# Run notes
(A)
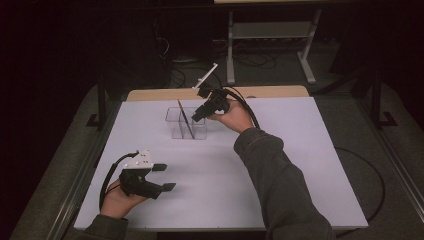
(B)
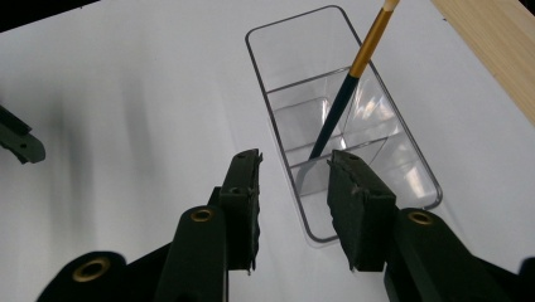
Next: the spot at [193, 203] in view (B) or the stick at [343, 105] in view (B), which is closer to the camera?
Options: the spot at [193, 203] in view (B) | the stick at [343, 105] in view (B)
the stick at [343, 105] in view (B)
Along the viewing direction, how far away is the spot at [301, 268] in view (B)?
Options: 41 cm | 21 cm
21 cm
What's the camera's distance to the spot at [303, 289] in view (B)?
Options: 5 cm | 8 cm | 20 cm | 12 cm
20 cm
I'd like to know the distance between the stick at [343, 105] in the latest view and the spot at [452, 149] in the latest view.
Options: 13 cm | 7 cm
13 cm
